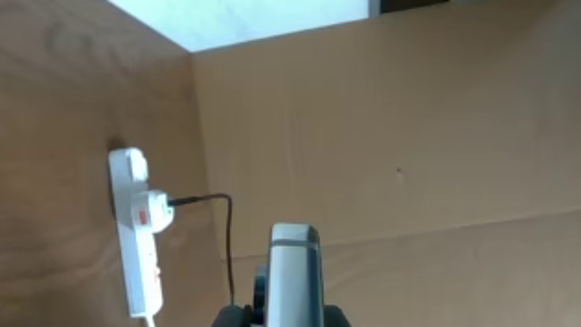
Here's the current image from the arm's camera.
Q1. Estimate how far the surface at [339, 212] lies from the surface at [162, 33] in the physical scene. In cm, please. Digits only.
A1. 44.7

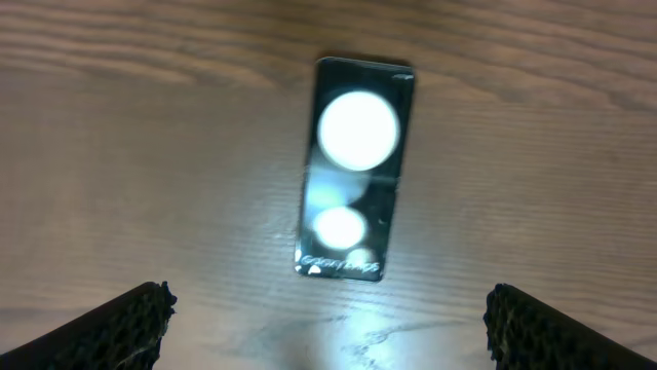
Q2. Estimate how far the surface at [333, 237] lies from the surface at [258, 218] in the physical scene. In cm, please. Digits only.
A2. 6.0

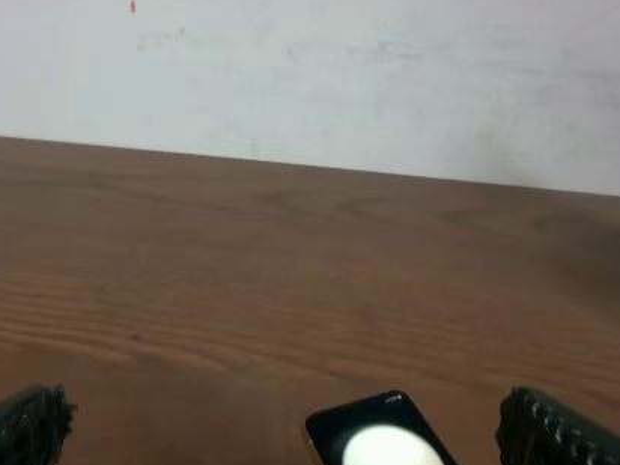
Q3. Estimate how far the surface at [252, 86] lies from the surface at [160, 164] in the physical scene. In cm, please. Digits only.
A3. 14.2

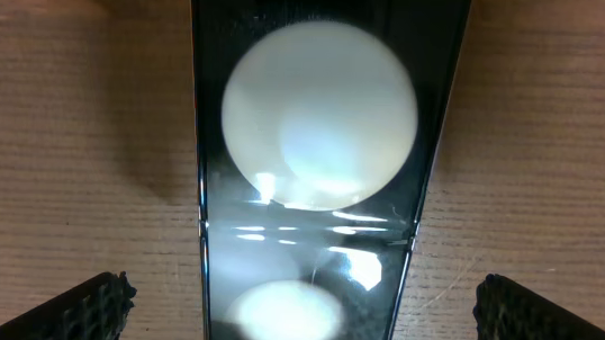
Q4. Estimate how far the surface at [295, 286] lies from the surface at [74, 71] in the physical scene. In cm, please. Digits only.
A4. 9.6

